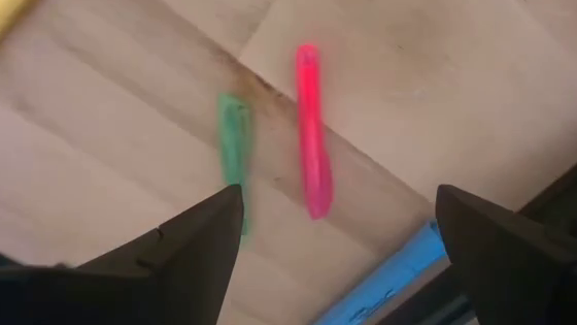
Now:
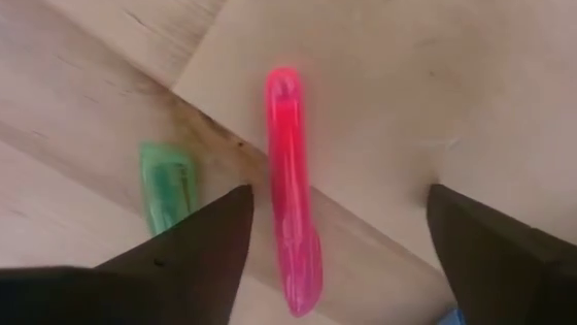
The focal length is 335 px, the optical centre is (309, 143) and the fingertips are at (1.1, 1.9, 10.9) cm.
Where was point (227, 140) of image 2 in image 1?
[270, 93]
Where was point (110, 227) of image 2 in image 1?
[194, 158]
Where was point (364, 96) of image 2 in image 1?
[358, 62]
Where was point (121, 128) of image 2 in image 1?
[205, 85]
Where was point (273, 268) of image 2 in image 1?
[298, 185]
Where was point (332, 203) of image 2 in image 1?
[340, 138]
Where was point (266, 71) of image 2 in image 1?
[296, 46]
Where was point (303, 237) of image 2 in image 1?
[320, 157]
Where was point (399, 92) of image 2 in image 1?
[380, 59]
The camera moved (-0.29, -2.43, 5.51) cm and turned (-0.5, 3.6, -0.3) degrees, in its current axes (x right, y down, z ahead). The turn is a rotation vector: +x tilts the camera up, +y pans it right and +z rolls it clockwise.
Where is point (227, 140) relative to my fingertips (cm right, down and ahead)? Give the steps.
Same point in image 1: (270, 93)
Lens distortion: small
With the camera's turn undone = (270, 93) rotated by (0.5, -3.6, 0.3) degrees = (249, 89)
Parallax in y = 89 - 140 = -51 px
Pixels from centre = 89 - 143 = -54 px
Depth = (focal length * move down - pixels from centre * move ahead) / parallax = (335 * (-2.43) - (-54) * 5.51) / (-51) = (-814.05 - (-297.54)) / (-51) = -516.51 / (-51) = 10.1 cm
Right of the camera = (x - centre x) * depth / focal length = (227 - 309) * 10.1 / 335 = -2.5 cm
Down from the camera = (y - centre y) * depth / focal length = (140 - 143) * 10.1 / 335 = -0.1 cm
Offset = (right, down, depth) - fingertips = (-2.5, -0.1, 10.1) - (1.1, 1.9, 10.9) = (-3.6, -2.0, -0.8) cm
Between the fingers? no
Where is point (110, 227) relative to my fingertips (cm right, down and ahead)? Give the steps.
Same point in image 1: (194, 158)
Lens distortion: small
With the camera's turn undone = (194, 158) rotated by (0.5, -3.6, 0.3) degrees = (170, 155)
Parallax in y = 155 - 227 = -72 px
Pixels from centre = 155 - 143 = 12 px
Depth = (focal length * move down - pixels from centre * move ahead) / parallax = (335 * (-2.43) - 12 * 5.51) / (-72) = (-814.05 - 66.12) / (-72) = -880.17 / (-72) = 12.2 cm
Right of the camera = (x - centre x) * depth / focal length = (110 - 309) * 12.2 / 335 = -7.2 cm
Down from the camera = (y - centre y) * depth / focal length = (227 - 143) * 12.2 / 335 = 3.1 cm
Offset = (right, down, depth) - fingertips = (-7.2, 3.1, 12.2) - (1.1, 1.9, 10.9) = (-8.3, 1.2, 1.3) cm
Between the fingers? no
